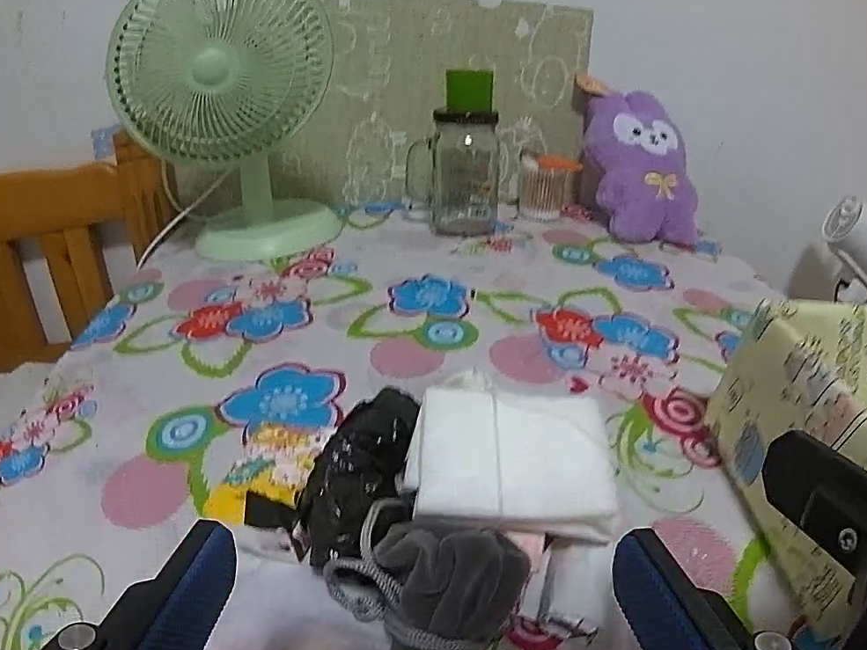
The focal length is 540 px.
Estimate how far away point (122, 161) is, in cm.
58.1
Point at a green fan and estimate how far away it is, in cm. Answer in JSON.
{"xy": [222, 49], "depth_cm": 37.4}
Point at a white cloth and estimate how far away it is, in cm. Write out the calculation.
Position in the image: (525, 463)
Opposite edges: (412, 446), (614, 472)
Apparent span = √((614 − 412)² + (472 − 446)²) = 204 px
Real span ≈ 8.6 cm
Depth = focal length × real span / apparent span = 540 × 8.6 / 204 = 22.8 cm
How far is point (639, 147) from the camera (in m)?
0.563
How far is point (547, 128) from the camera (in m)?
0.649
